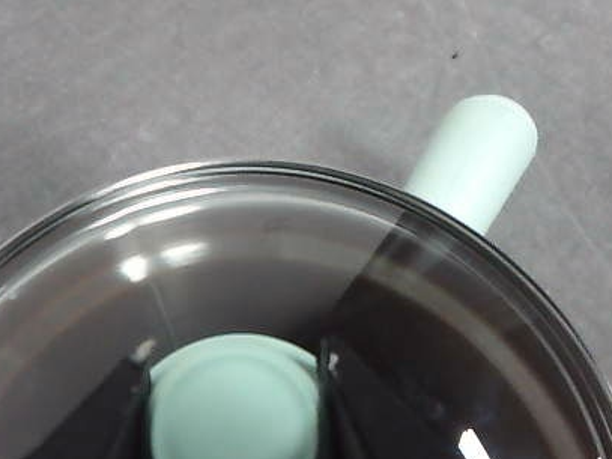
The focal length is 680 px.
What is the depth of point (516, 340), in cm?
15.4
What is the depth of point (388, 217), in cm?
16.7
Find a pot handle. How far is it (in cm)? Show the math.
Position in the image: (480, 151)
Edge pixels: (435, 131), (517, 178)
Span in the image = √((517 - 435)² + (178 - 131)²) = 95 px
Real span ≈ 3.1 cm
Depth = focal length × real span / span in the image = 680 × 3.1 / 95 = 22.2 cm
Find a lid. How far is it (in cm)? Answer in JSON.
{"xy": [185, 255], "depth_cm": 17.0}
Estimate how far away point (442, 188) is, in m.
0.21
